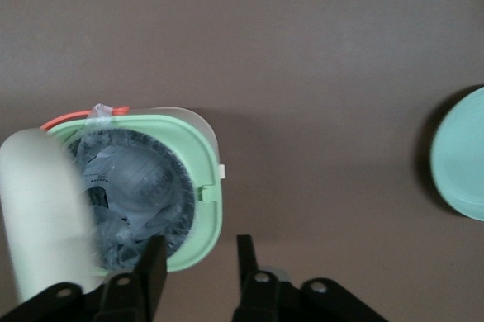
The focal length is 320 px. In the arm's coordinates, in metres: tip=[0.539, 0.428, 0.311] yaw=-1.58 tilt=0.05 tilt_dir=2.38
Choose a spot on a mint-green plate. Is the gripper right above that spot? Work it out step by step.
Mint-green plate: pixel (457, 149)
Where the gripper would land: (218, 163)
Error right in the picture ≈ 0.329 m
Error up in the picture ≈ -0.024 m (measured parallel to the ground, though from here the point appears above the landing spot)
Picture right, in the arm's axes = (cos(yaw), sin(yaw)) = (cos(-1.58), sin(-1.58)) = (-0.009, -1.000)
Picture up, in the arm's axes = (-sin(yaw), cos(yaw)) = (1.000, -0.009)
Move = error right · picture right + error up · picture up = 0.329 · (-0.009, -1.000) + (-0.024) · (1.000, -0.009) = (-0.027, -0.329) m
Target = tip + move = (0.539, 0.428) + (-0.027, -0.329) = (0.512, 0.099) m
Length of the move = √((-0.027)² + (-0.329)²) = 0.330 m
Lined up (within 0.02 m)? 0.330 ≥ 0.02, so no
